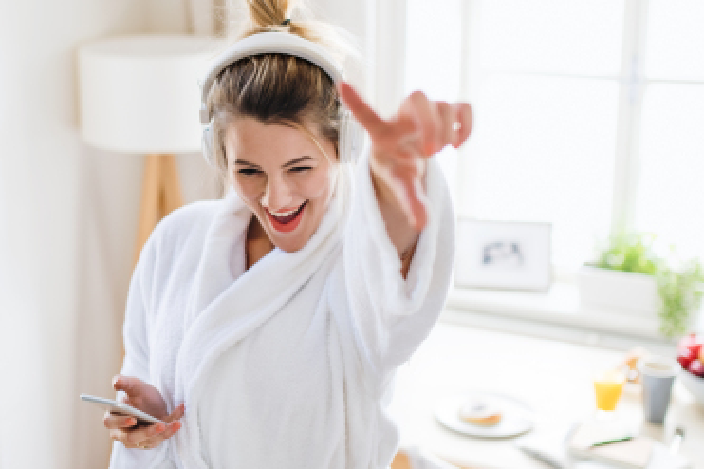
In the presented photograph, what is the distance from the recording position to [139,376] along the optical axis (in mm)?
1462

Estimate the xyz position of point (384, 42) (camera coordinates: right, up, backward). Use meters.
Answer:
(0.09, 0.52, -2.64)

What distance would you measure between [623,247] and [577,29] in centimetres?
63

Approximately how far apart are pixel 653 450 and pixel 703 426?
22 centimetres

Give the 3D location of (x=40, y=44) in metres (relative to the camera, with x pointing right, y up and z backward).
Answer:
(-0.75, 0.46, -2.31)

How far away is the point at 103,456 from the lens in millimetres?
2777

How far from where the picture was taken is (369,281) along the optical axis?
0.98 m

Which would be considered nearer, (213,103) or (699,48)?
(213,103)

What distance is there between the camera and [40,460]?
252 cm

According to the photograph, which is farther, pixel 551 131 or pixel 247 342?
pixel 551 131

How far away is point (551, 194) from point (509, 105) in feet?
0.96

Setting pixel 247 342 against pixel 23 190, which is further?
pixel 23 190

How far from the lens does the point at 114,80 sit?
88.3 inches

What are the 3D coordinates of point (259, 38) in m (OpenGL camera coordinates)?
(-0.12, 0.24, -1.20)

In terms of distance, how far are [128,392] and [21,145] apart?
3.90 ft

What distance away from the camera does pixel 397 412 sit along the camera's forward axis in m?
2.27

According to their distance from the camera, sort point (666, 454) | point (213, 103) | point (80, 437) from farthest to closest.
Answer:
point (80, 437) → point (666, 454) → point (213, 103)

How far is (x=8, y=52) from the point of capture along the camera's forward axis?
2206 mm

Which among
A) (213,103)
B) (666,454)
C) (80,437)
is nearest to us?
(213,103)

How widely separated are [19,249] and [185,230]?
42.1 inches

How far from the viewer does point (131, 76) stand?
7.29ft

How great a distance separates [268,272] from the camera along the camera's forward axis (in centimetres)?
129

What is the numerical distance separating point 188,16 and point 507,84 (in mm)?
954
